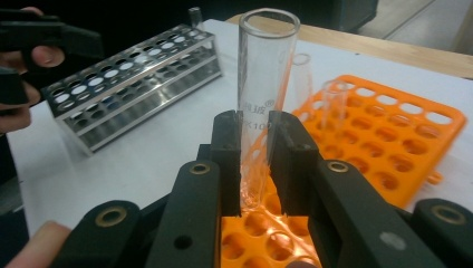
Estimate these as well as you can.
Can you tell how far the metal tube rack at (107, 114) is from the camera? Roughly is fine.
32 cm
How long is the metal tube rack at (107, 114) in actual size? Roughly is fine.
24 cm
